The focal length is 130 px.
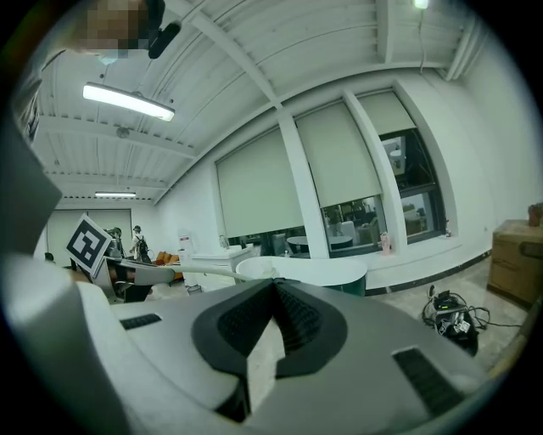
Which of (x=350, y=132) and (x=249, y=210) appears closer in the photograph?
(x=350, y=132)

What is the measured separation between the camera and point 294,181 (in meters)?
1.553

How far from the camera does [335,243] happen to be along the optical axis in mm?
1666

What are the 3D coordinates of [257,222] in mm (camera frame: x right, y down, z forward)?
(-231, 103, 2005)

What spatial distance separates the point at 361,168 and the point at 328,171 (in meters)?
0.405

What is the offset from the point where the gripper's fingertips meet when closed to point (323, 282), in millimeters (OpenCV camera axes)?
(579, 689, 1167)

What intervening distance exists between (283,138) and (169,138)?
2.036 m

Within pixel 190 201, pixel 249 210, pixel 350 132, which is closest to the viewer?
pixel 350 132

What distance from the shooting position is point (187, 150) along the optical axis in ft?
6.956

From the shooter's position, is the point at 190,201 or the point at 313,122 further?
the point at 190,201

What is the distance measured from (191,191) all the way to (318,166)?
2763 millimetres

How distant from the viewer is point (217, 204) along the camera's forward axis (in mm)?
2336

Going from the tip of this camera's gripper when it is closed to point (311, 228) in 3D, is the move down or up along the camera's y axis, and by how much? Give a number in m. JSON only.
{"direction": "down", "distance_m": 0.094}

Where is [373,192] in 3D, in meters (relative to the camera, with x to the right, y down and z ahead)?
(1.177, -0.269, 1.247)

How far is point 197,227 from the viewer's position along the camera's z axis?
2580 millimetres

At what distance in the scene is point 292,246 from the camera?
2.018 m

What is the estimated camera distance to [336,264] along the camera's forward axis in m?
1.253

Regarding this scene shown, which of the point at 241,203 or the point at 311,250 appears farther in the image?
the point at 241,203

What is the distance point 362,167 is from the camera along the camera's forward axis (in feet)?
4.233

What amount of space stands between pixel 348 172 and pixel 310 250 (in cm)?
104.0

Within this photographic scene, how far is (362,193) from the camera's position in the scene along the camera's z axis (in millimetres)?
1309

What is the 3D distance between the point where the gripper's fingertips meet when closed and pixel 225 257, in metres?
1.495

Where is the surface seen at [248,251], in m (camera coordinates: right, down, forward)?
(-0.337, 0.499, 1.751)

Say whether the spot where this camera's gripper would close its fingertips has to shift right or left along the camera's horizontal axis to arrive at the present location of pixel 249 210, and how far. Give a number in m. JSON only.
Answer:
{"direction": "left", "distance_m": 0.372}

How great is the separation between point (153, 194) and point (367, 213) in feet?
20.449

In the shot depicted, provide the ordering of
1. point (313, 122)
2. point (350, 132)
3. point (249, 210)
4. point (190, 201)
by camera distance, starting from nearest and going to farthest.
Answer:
point (350, 132), point (313, 122), point (249, 210), point (190, 201)

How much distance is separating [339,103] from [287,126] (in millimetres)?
845
